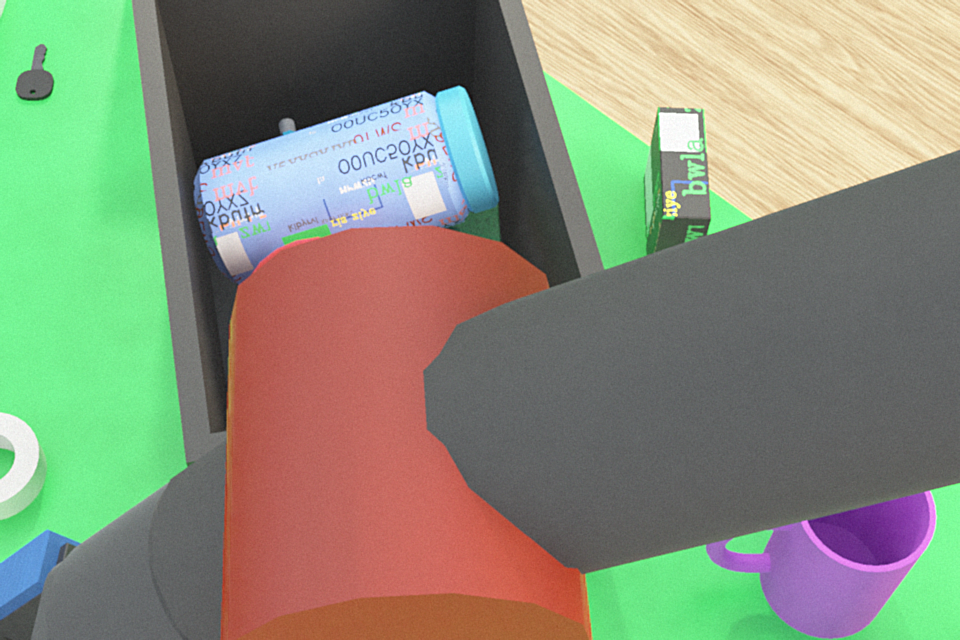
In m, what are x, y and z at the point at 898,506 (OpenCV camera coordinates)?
(0.212, 0.094, 0.728)

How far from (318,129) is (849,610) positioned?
1.178ft

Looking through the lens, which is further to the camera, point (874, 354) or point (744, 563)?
point (744, 563)

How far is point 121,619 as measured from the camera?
0.435 meters

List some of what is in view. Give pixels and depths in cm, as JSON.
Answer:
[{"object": "mug", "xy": [829, 580], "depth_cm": 69.5}, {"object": "key", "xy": [35, 78], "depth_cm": 93.6}]

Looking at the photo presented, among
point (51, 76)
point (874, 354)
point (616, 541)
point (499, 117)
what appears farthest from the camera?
point (51, 76)

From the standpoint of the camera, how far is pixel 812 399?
32.3 centimetres

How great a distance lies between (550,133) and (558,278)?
7.2 centimetres

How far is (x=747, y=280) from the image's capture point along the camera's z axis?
0.334m

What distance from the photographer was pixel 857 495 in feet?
1.108

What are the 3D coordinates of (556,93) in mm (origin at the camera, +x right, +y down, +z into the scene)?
(50, -149, 945)

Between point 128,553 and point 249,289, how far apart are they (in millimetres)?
93

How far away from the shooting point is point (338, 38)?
830 mm

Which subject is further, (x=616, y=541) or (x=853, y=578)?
(x=853, y=578)

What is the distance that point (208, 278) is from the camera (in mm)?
824

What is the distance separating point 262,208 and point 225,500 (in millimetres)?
329

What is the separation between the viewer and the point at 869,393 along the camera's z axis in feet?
1.044

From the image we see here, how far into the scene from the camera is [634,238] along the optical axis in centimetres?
88.6
